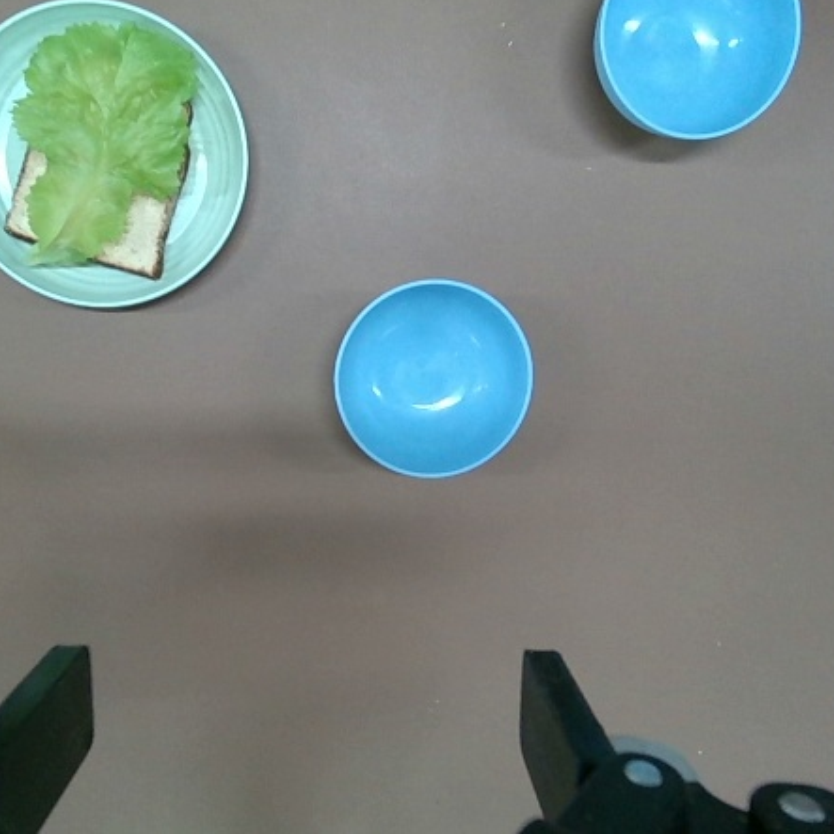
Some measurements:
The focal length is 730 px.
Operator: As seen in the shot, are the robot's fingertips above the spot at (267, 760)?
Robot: yes
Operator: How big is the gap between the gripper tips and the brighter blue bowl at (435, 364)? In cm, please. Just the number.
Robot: 38.1
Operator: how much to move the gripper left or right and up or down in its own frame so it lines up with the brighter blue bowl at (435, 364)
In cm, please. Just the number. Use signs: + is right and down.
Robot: [6.7, -4.9]
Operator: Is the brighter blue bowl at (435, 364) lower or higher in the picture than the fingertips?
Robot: higher
